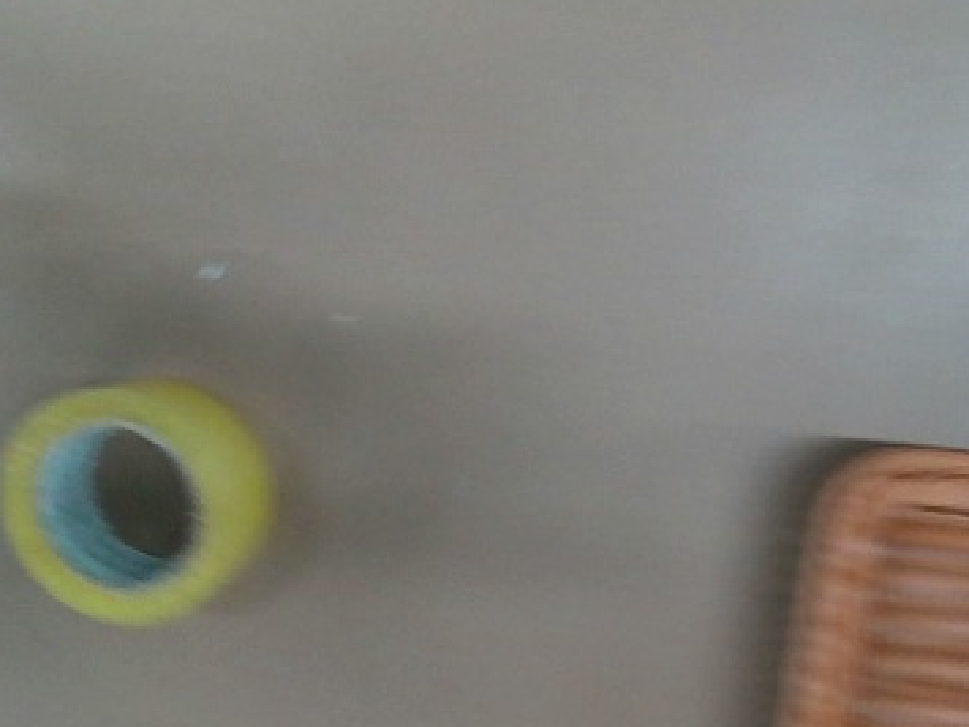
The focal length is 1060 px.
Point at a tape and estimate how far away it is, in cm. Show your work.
Pixel: (72, 551)
Opposite edges: (137, 382), (137, 624)
Size in pixels = 624 - 382 = 242 px
Physical size ~ 11.1 cm
Depth = focal length * physical size / size in pixels = 1060 * 11.1 / 242 = 48.6 cm
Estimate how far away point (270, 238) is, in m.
0.49
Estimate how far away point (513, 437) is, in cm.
50.6
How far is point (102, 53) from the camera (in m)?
0.48
